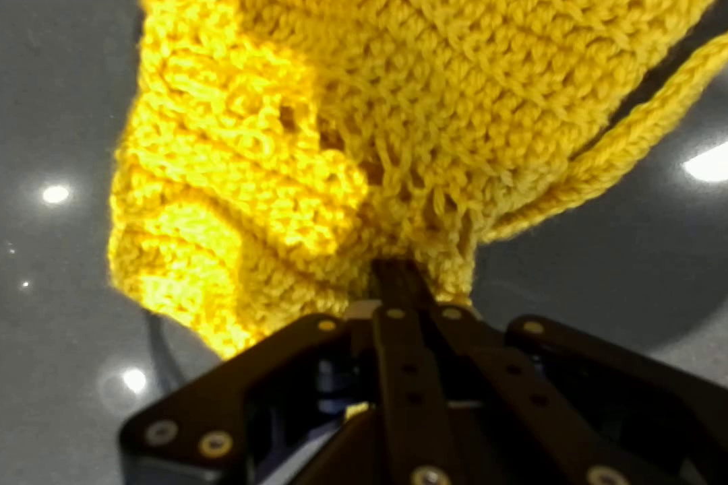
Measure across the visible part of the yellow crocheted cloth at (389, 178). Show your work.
Physical size ≈ 17.0 cm
Edges: (114, 178), (619, 178)
Apparent size = 619 − 114 = 505 px
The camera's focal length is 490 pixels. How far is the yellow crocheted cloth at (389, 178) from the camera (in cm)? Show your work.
Distance from the camera = focal length × physical size / apparent size = 490 × 17.0 / 505 = 16.5 cm
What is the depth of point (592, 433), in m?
0.078
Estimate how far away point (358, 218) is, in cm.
15.8
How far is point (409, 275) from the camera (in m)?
0.152
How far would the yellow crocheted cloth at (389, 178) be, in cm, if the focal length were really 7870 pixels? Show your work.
Distance from the camera = focal length × physical size / apparent size = 7870 × 17.0 / 505 = 264.9 cm
